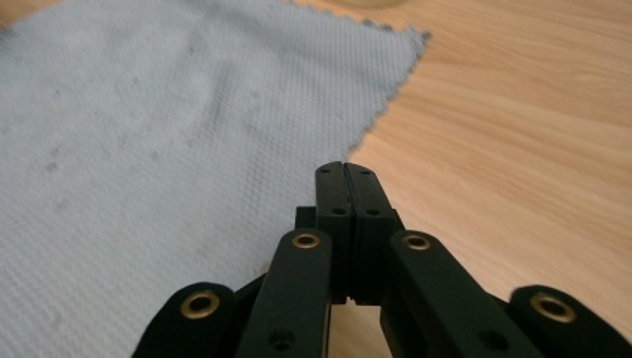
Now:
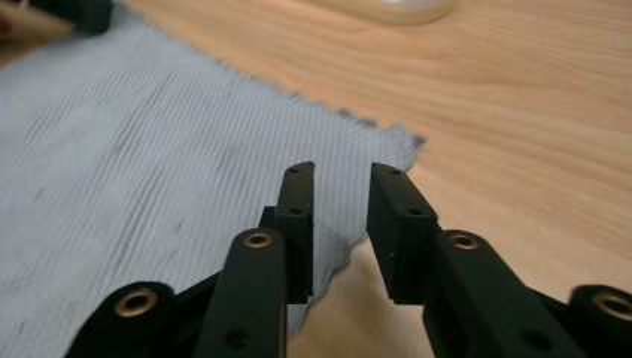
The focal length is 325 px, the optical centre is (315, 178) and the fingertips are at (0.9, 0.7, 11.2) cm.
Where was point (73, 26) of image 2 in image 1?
out of view
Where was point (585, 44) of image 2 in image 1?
[523, 31]
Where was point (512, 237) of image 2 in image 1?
[434, 189]
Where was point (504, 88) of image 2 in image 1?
[447, 66]
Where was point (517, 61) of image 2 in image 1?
[463, 44]
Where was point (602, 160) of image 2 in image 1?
[520, 128]
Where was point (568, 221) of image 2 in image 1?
[484, 177]
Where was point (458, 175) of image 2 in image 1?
[395, 137]
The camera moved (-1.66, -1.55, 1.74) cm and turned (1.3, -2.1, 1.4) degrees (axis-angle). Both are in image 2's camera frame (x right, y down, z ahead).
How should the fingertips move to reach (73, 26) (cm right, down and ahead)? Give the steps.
Same point in image 1: out of view, so can't triangulate
Estimated depth ≈ 20.9 cm
Right of the camera ≈ -15.7 cm
Down from the camera ≈ -9.9 cm
From the fingertips = (right, down, depth) − fingertips = (-15.7, -9.9, 20.9) − (0.9, 0.7, 11.2) = (-16.6, -10.6, 9.7) cm
If I closed now, would that point be between the fingertips? no
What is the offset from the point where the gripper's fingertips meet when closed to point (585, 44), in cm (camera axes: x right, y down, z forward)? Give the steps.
Same point in image 1: (523, 31)
Lens distortion: small
With the camera's turn undone = (523, 31) rotated by (-1.3, 2.1, -1.4) degrees = (534, 31)
Shift in x = 534 − 585 = -51 px
Pixels from centre = 534 − 315 = 219 px
Depth = (focal length × move right − pixels from centre × move ahead) ÷ shift = (325 × (-1.66) − 219 × 1.74) ÷ (-51) = (-539.5 − 381.06) ÷ (-51) = -920.56 ÷ (-51) = 18.1 cm
Right of the camera ≈ 15.2 cm
Down from the camera ≈ -7.6 cm
From the fingertips = (right, down, depth) − fingertips = (15.2, -7.6, 18.1) − (0.9, 0.7, 11.2) = (14.3, -8.3, 6.9) cm
If I closed now, would that point be between the fingertips? no
